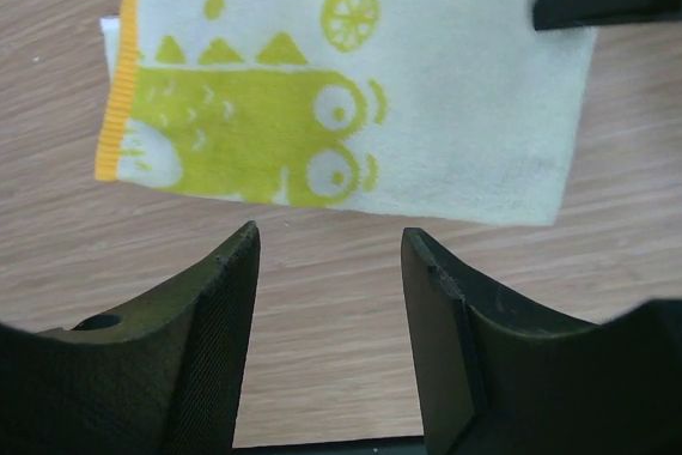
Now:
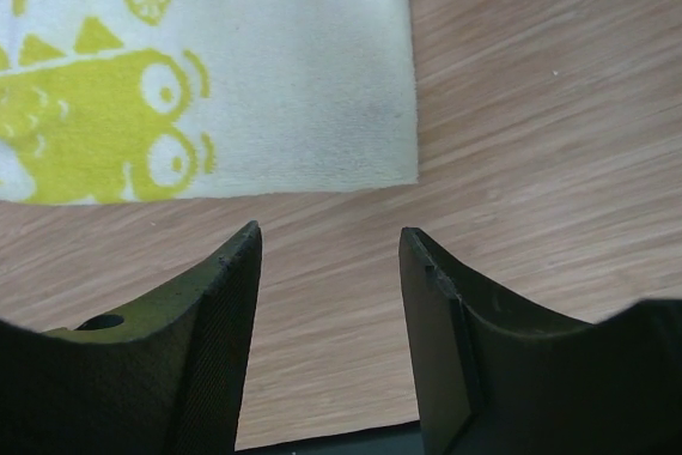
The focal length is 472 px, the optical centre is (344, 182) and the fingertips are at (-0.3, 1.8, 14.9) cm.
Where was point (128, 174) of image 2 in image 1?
[285, 179]
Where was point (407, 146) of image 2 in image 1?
[558, 195]
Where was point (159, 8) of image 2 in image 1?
[357, 39]
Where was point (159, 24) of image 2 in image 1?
[351, 52]
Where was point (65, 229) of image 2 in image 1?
[187, 215]
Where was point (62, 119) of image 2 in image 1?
[225, 118]
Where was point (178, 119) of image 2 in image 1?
[347, 138]
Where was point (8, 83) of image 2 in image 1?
[176, 76]
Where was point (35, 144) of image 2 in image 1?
[193, 137]
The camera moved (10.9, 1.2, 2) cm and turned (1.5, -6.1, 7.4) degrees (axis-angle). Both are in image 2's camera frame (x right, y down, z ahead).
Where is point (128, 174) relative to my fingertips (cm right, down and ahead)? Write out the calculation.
In image 1: (285, 179)
Lens distortion: small
Without the rotation = (285, 179) rotated by (-1.5, 6.1, -7.4) degrees = (336, 196)
Shift in x = 336 - 128 = 208 px
Pixels from centre = 336 - 344 = -8 px
Depth = (focal length × move right - pixels from centre × move ahead) / shift = (472 × 10.9 - (-8) × 2) / 208 = (5144.8 - (-16)) / 208 = 5160.8 / 208 = 24.8 cm
Right of the camera = (x - centre x) × depth / focal length = (128 - 344) × 24.8 / 472 = -11.3 cm
Down from the camera = (y - centre y) × depth / focal length = (174 - 182) × 24.8 / 472 = -0.4 cm
Offset = (right, down, depth) - fingertips = (-11.3, -0.4, 24.8) - (-0.3, 1.8, 14.9) = (-11.0, -2.2, 9.9) cm
Would the fingertips close on that exact spot? no
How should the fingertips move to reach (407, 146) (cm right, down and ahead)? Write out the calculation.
In image 1: (558, 195)
Lens distortion: small
Without the rotation = (558, 195) rotated by (-1.5, 6.1, -7.4) degrees = (623, 176)
Shift in x = 623 - 407 = 216 px
Pixels from centre = 623 - 344 = 279 px
Depth = (focal length × move right - pixels from centre × move ahead) / shift = (472 × 10.9 - 279 × 2) / 216 = (5144.8 - 558) / 216 = 4586.8 / 216 = 21.2 cm
Right of the camera = (x - centre x) × depth / focal length = (407 - 344) × 21.2 / 472 = 2.8 cm
Down from the camera = (y - centre y) × depth / focal length = (146 - 182) × 21.2 / 472 = -1.6 cm
Offset = (right, down, depth) - fingertips = (2.8, -1.6, 21.2) - (-0.3, 1.8, 14.9) = (3.1, -3.4, 6.3) cm
Would the fingertips close on that exact spot? no
